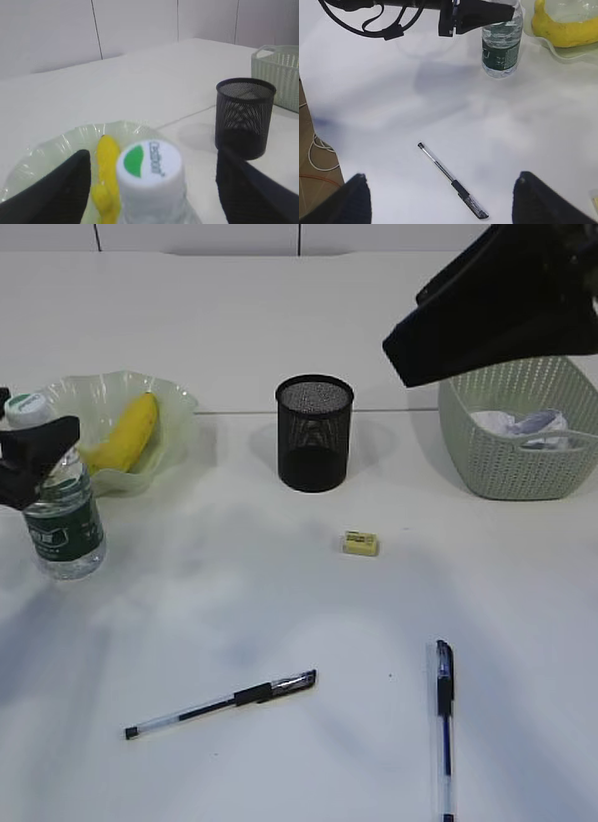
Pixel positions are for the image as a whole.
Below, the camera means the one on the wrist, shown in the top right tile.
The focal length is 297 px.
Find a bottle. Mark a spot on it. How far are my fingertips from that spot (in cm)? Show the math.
Where the fingertips would meet: pixel (439, 180), depth ≈ 12.1 cm
Bottle: pixel (501, 42), depth ≈ 44.7 cm
Ahead = object depth - fingertip depth = 44.7 - 12.1 = 32.6 cm
Right of the fingertips ≈ 8.9 cm
Down from the fingertips ≈ -13.9 cm
Straight-line distance = √(ahead² + right² + down²) = √(32.6² + 8.9² + (-13.9)²) = 36.5 cm
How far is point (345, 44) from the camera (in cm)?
61.8
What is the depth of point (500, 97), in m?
0.508
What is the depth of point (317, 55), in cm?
61.4
